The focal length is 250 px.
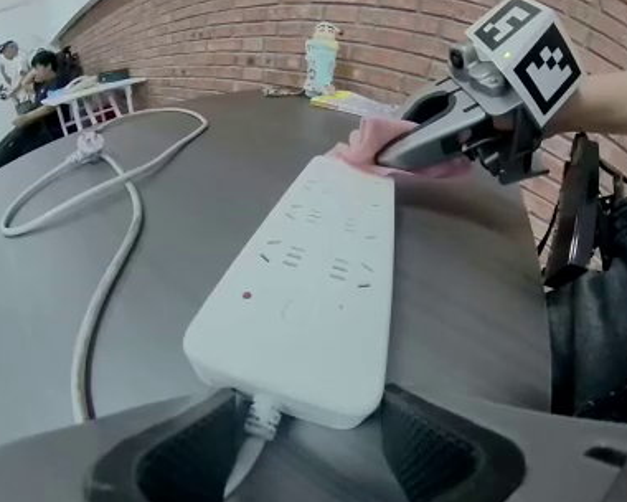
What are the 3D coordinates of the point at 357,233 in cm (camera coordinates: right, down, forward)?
(2.4, -1.0, 13.6)

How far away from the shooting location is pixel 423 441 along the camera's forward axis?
57 mm

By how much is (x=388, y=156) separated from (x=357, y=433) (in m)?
0.212

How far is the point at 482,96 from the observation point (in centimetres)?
16.3

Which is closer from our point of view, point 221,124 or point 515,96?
point 515,96

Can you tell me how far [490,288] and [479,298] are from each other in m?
0.021

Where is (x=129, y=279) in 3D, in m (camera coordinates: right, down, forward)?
(-0.124, 0.018, 0.145)

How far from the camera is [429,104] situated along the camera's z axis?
217 mm

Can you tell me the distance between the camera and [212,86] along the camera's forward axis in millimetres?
1088

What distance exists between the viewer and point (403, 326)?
0.472ft

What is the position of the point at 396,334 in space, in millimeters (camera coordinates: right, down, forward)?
(50, 49, 139)

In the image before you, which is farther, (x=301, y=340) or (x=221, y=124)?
(x=221, y=124)

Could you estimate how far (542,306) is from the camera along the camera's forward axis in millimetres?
167

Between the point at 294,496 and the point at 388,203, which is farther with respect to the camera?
the point at 388,203

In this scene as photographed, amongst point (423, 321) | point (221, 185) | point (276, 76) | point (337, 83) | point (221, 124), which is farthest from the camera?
point (276, 76)

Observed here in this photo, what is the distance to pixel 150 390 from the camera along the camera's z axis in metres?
0.098

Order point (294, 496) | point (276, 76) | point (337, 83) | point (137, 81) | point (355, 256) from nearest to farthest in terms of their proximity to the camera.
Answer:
1. point (294, 496)
2. point (355, 256)
3. point (337, 83)
4. point (276, 76)
5. point (137, 81)

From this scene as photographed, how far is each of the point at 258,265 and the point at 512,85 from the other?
0.220m

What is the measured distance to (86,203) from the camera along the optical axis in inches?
8.05

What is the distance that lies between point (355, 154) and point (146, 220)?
7.74 inches

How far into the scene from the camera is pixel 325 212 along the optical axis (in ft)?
0.472

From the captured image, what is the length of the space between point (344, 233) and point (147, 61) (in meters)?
2.001

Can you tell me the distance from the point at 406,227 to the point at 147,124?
0.506 m
